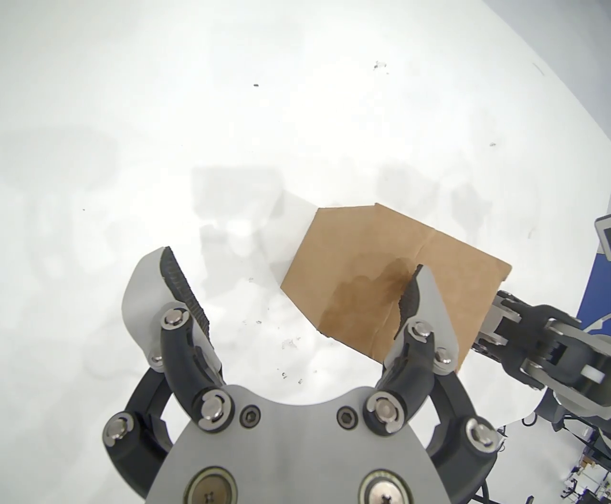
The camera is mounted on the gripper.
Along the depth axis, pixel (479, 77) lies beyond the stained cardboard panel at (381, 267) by 10.8 centimetres.
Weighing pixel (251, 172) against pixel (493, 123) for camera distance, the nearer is pixel (251, 172).
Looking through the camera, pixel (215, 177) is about 16.5 centimetres away.
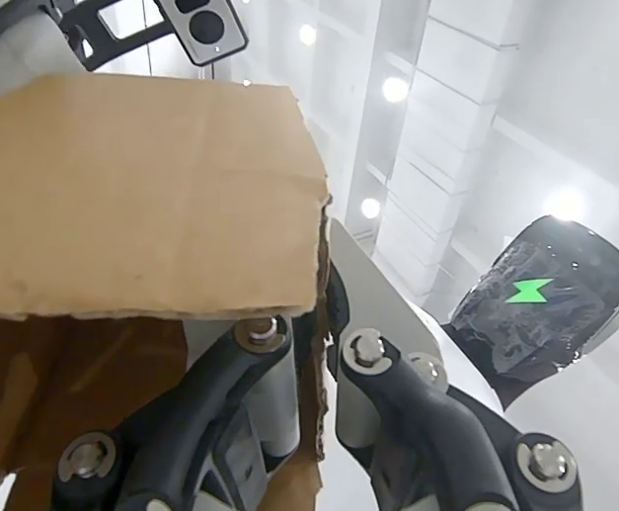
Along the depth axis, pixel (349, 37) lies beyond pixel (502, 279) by 508.1 centimetres.
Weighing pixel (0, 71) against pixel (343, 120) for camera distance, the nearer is pixel (0, 71).
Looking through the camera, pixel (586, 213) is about 430.5 centimetres away.
